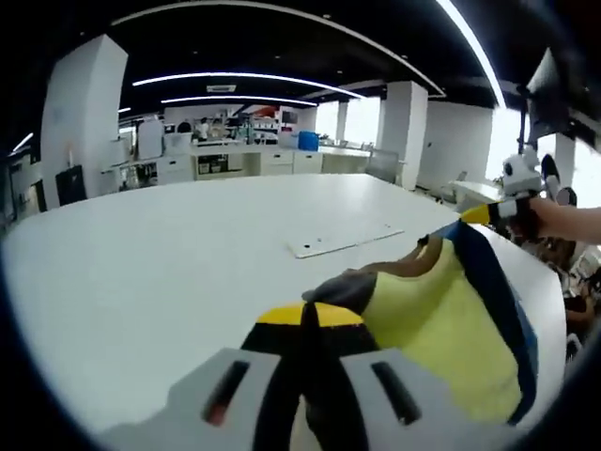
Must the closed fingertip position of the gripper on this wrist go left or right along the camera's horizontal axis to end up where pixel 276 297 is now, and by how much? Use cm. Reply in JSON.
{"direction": "left", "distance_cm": 3.9}

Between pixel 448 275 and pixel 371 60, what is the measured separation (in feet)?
14.222

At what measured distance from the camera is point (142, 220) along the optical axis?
37.6cm

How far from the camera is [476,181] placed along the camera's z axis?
334.6 cm

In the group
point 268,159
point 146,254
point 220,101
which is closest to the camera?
point 146,254

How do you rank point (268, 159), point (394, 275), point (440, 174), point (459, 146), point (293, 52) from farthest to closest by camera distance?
1. point (440, 174)
2. point (459, 146)
3. point (293, 52)
4. point (268, 159)
5. point (394, 275)

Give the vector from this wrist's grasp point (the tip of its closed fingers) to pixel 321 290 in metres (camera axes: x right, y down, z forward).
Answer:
(0.012, -0.002, 0.011)

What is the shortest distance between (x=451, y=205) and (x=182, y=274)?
10.147 ft

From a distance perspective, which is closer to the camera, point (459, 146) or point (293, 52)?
point (293, 52)

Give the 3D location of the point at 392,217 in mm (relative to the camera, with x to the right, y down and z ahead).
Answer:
(239, -12, 534)

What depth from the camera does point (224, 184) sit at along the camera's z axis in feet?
2.228

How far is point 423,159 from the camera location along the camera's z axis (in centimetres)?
455.0

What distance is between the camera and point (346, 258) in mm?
337

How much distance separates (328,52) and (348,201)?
379.2 cm

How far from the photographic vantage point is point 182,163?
1.652m

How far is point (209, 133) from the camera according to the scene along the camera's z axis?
4430 millimetres

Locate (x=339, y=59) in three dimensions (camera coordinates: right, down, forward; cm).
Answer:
(63.3, -329.3, 302.0)

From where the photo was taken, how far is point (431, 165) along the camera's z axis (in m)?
4.355

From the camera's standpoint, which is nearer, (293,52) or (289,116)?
(293,52)

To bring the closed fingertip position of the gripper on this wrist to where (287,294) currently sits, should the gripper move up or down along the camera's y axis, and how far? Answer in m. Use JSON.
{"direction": "down", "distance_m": 0.045}

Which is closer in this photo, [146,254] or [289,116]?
[146,254]

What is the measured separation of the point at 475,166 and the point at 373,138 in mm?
3030

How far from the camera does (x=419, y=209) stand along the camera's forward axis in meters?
0.635

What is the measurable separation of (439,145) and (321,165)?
3802 millimetres

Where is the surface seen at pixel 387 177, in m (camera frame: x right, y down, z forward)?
(1.088, -0.616, 2.548)

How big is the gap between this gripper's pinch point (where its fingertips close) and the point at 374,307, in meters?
0.055

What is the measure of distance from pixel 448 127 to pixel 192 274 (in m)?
5.622
